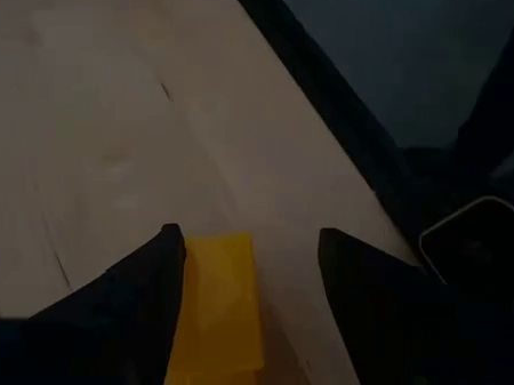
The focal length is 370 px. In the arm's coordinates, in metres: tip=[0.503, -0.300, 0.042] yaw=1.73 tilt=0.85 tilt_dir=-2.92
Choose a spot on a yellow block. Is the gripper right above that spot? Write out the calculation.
Yellow block: at (219, 305)
Spot straight below the gripper: (257, 273)
Gap right in the picture ~ -0.011 m
Gap up in the picture ~ -0.014 m
Picture right, in the arm's axes = (cos(yaw), sin(yaw)) = (cos(1.73), sin(1.73)) = (-0.159, 0.987)
Picture up, in the arm's axes = (-sin(yaw), cos(yaw)) = (-0.987, -0.159)
Move = gap right * picture right + gap up * picture up = -0.011 * (-0.159, 0.987) + (-0.014) * (-0.987, -0.159) = (0.016, -0.009) m
Target = tip + move = (0.503, -0.300) + (0.016, -0.009) = (0.519, -0.309) m
Length of the move = sqrt(0.016**2 + (-0.009)**2) = 0.018 m
Lined up (within 0.02 m)? 0.018 < 0.02, so yes
